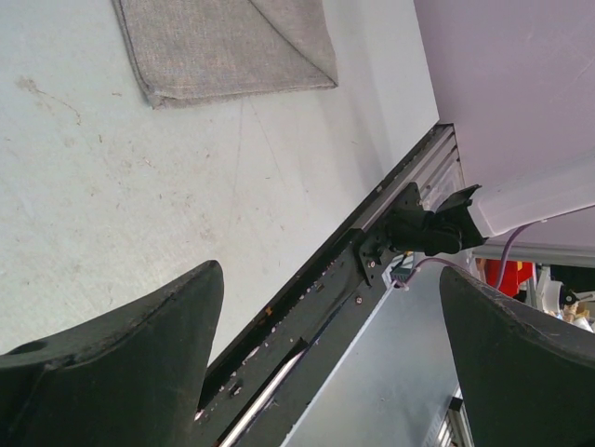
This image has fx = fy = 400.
**Question:** Point x=367, y=164 is how far from the camera? Tell me briefly.
**Answer:** I'd say 22.6 inches.

**Question:** Point x=70, y=398 is how far from the camera? Tell me briefly.
**Answer:** I'd say 2.6 inches.

**Question:** Point x=420, y=374 is how far from the camera? Tell me briefly.
**Answer:** I'd say 28.3 inches.

**Question:** Point x=499, y=304 is how far from the camera? Tell me briefly.
**Answer:** I'd say 3.8 inches.

**Question:** Point x=202, y=134 is how far from the camera? Tell me briefly.
**Answer:** I'd say 14.8 inches.

